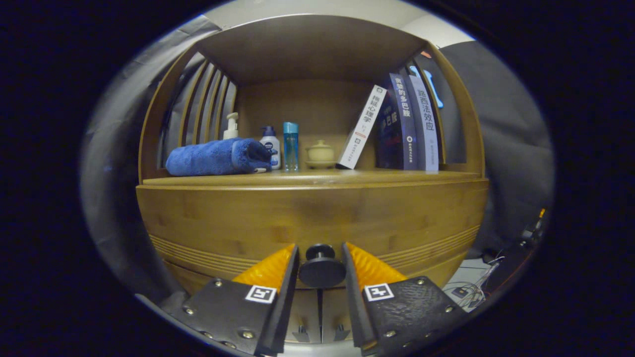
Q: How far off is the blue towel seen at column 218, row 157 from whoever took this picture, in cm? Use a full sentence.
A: The blue towel seen at column 218, row 157 is at a depth of 18.9cm.
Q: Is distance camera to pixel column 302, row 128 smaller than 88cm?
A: yes
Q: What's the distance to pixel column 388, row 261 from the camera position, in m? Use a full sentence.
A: The camera is separated from pixel column 388, row 261 by 0.149m.
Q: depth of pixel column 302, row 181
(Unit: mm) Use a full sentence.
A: Pixel column 302, row 181 sits 137mm from the camera.
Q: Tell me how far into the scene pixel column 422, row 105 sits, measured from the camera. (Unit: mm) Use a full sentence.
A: Pixel column 422, row 105 appears at a camera distance of 245mm.
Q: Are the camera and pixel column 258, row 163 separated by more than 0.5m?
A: no
